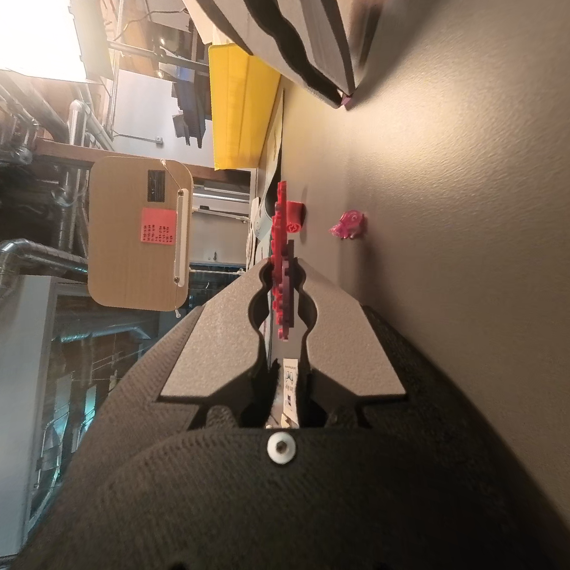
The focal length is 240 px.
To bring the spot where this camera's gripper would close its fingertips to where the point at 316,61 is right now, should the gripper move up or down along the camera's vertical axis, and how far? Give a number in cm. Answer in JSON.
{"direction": "up", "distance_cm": 10.4}

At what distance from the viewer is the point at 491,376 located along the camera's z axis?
0.06 metres

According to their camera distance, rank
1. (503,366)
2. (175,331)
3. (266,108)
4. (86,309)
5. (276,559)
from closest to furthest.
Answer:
(276,559) → (503,366) → (175,331) → (266,108) → (86,309)

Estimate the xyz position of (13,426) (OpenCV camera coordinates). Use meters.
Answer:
(-2.542, 1.324, 2.239)

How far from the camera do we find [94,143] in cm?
317.1

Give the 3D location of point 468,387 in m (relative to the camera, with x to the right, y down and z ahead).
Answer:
(0.051, 0.028, 0.066)

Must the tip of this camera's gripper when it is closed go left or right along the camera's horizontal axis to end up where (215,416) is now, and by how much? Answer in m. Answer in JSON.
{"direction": "left", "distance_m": 0.017}

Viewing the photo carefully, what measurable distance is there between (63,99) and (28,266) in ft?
7.03

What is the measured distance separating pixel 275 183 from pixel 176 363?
31.2 cm

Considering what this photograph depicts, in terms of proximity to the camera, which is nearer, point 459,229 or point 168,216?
point 459,229

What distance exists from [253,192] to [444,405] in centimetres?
69.7

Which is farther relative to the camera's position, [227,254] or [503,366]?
[227,254]

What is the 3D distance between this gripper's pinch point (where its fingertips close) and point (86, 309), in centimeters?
482.6

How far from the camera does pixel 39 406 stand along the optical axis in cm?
234.1

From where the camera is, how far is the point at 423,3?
90 millimetres

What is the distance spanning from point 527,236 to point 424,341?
0.134 ft

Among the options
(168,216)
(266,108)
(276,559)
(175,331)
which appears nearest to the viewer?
(276,559)

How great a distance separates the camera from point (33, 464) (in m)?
2.29

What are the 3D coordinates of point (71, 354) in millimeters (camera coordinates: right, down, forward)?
(-3121, 1019, 3499)

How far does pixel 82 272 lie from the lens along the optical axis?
3.03m

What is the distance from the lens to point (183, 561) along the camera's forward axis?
0.121 feet

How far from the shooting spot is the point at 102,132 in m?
3.25

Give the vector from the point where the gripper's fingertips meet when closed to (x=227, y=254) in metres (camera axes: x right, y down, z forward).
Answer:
(-1.027, -0.531, 4.102)

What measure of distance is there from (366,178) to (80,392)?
4968mm

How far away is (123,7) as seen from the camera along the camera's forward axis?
13.798 feet

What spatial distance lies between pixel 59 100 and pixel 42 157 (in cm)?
106.1

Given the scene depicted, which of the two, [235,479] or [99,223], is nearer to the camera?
[235,479]
